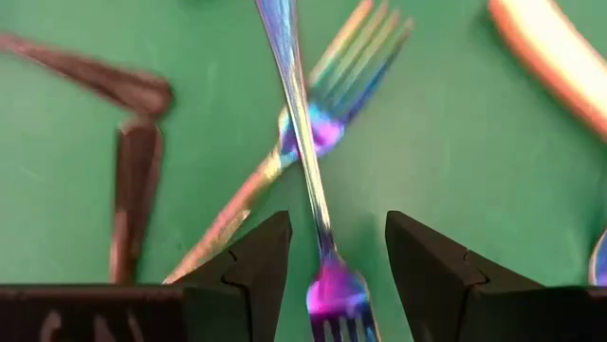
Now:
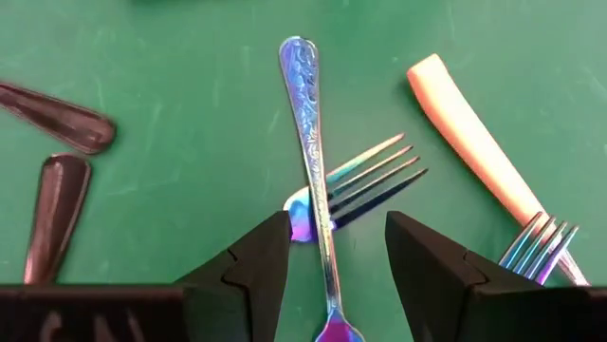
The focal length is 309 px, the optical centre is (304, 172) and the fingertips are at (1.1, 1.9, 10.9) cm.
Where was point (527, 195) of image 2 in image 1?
out of view
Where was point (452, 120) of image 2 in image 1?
[538, 38]
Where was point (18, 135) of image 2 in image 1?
[84, 106]
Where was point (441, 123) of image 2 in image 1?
[525, 46]
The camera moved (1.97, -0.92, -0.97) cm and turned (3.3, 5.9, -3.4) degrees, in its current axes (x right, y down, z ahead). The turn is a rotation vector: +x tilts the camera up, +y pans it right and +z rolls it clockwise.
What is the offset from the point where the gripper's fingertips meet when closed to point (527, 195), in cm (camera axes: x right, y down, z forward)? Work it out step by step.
Match in image 1: out of view, so can't triangulate
Estimated depth ≈ 15.9 cm
Right of the camera ≈ 11.7 cm
Down from the camera ≈ 1.2 cm
From the fingertips = (right, down, depth) - fingertips = (11.7, 1.2, 15.9) - (1.1, 1.9, 10.9) = (10.6, -0.7, 5.0) cm
If I closed now, would that point be between the fingertips? no
